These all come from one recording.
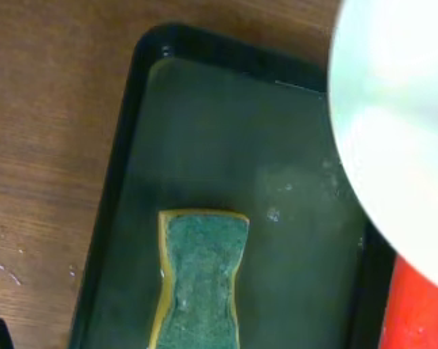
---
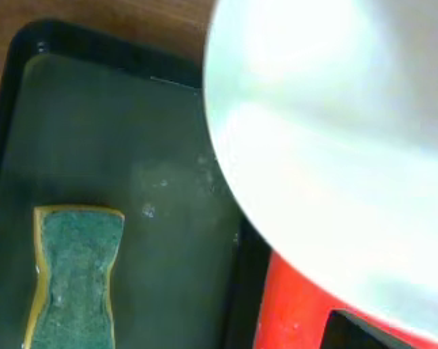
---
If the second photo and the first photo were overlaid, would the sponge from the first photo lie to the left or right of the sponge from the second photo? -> Right.
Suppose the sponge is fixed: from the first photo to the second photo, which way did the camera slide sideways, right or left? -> Right.
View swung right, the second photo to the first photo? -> No.
